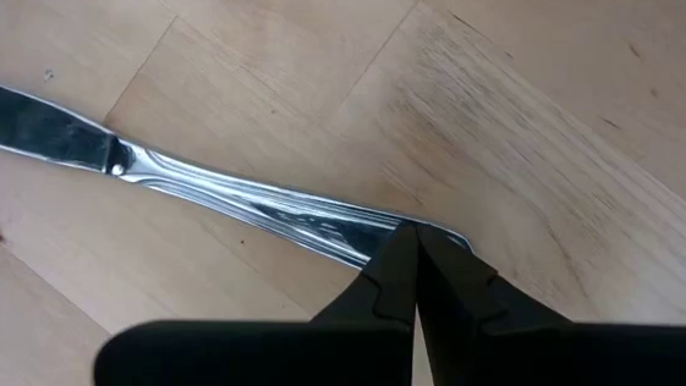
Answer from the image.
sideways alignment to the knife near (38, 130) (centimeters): left 11.3
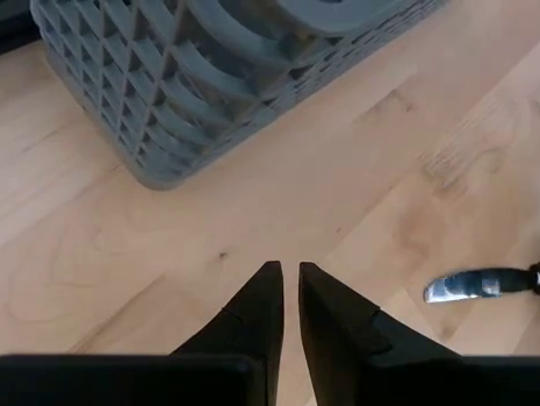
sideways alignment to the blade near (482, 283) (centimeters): right 13.1
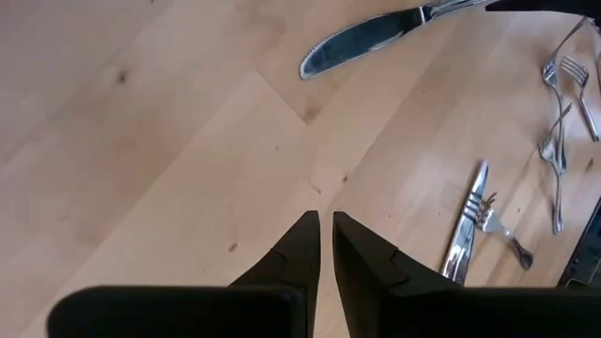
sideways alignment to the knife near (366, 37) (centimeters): right 2.9
